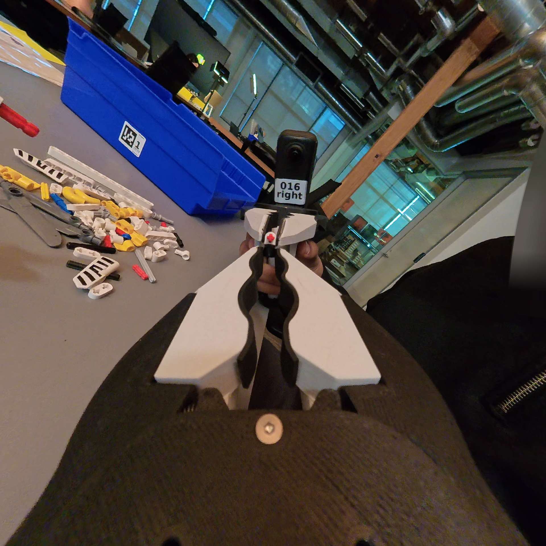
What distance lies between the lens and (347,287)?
4066 mm

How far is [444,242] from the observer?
8.771 ft

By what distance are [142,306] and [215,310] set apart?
11.5cm

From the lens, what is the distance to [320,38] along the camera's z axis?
13.136 feet

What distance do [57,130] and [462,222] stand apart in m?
3.586

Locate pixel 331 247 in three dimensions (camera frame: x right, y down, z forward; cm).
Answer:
(126.7, -55.5, 494.4)

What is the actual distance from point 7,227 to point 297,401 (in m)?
0.250

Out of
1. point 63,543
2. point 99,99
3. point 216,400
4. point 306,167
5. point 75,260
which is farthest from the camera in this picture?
point 99,99

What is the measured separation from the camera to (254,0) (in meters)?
4.358

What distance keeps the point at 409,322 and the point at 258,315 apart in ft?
0.593

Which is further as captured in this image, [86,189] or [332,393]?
[86,189]

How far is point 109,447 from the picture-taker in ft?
0.166

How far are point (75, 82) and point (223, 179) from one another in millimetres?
256

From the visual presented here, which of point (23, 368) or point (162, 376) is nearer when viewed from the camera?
point (162, 376)

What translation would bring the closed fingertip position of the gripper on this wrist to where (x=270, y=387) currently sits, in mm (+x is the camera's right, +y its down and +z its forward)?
(-2, 114, 47)

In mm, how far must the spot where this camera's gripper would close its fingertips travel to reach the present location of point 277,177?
160

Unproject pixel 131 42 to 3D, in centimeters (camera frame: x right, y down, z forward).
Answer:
(-263.6, -429.1, 425.9)

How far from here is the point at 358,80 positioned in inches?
163.78

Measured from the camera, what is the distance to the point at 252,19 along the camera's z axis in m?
4.541

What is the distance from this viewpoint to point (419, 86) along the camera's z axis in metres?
3.167

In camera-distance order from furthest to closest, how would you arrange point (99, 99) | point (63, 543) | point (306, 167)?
point (99, 99) > point (306, 167) > point (63, 543)

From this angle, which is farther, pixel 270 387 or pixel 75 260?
pixel 270 387

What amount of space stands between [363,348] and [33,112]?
428mm

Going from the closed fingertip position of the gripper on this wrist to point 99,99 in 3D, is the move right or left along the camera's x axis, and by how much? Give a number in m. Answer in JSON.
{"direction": "left", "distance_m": 0.247}

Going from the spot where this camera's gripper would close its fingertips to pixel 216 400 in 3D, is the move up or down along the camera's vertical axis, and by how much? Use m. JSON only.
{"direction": "down", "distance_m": 0.047}

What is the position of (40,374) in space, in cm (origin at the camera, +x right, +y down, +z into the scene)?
(-10.9, 4.8, 10.7)

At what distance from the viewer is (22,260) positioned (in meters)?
0.140
